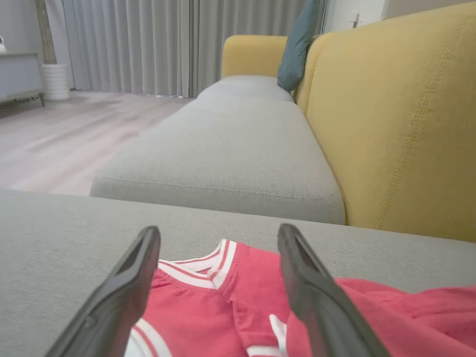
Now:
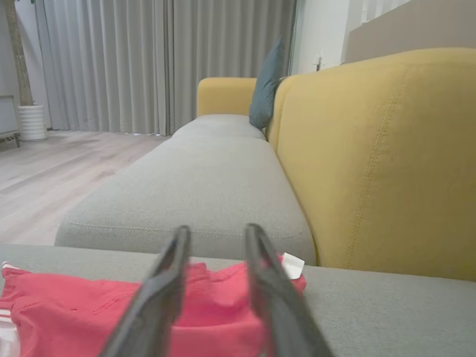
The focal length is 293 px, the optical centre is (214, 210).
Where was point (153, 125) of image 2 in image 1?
[176, 87]
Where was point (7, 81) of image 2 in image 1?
[30, 38]
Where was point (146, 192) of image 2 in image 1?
[176, 149]
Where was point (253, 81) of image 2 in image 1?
[283, 40]
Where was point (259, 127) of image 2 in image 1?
[288, 89]
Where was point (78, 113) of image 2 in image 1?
[101, 73]
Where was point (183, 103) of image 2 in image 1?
[207, 64]
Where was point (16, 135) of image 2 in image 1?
[41, 94]
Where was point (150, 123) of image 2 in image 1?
[173, 85]
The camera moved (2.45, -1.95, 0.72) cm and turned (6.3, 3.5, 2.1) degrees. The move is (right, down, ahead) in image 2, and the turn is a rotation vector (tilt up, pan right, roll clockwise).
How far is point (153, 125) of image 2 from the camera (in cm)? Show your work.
Same point in image 1: (176, 87)
Lens distortion: small
Corrected for the turn = (176, 87) rotated by (-6.3, -3.5, -2.1) degrees = (156, 124)
Disparity in x = 156 - 153 = 3 px, too small to triangulate
Estimated depth ≈ 371.5 cm
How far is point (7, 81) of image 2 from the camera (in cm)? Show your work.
Same point in image 1: (30, 38)
Lens distortion: too large to triangulate
Estimated depth ≈ 301.7 cm
